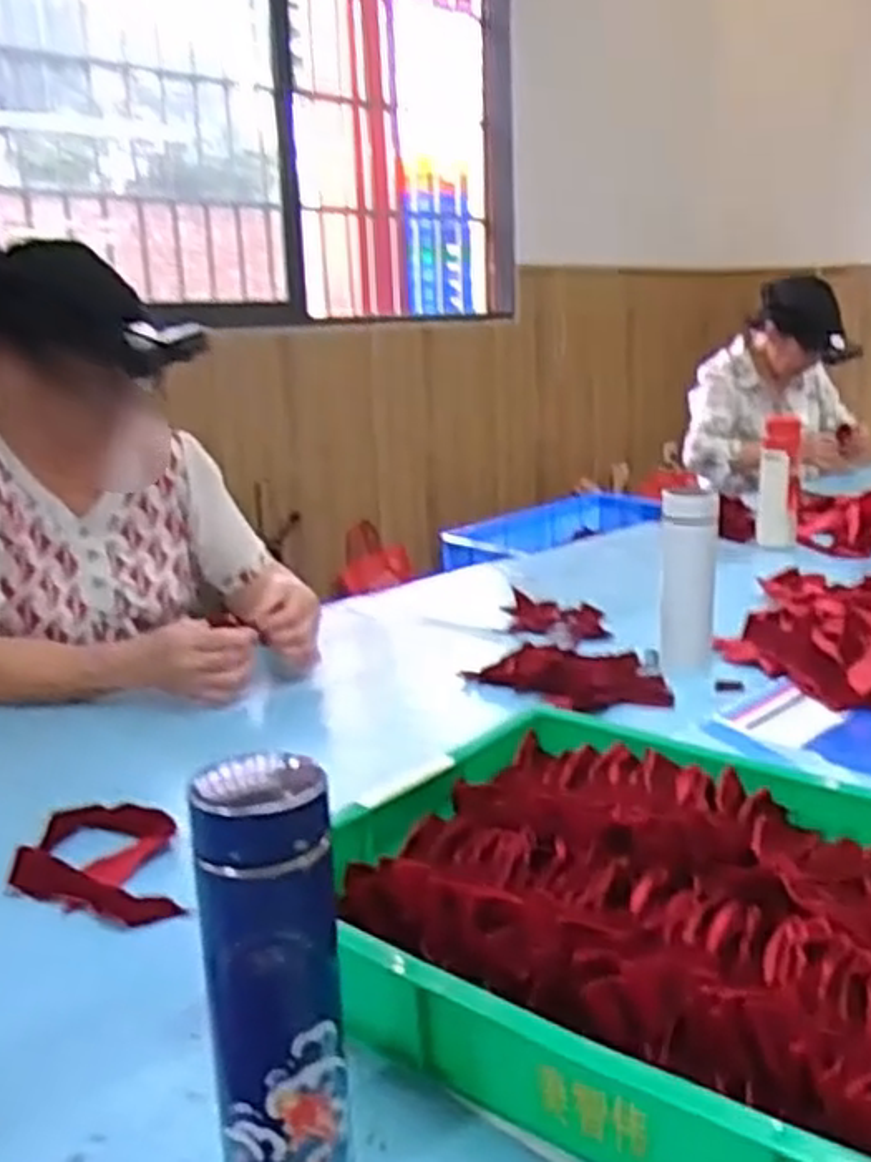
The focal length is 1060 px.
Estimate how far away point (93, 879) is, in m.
0.820
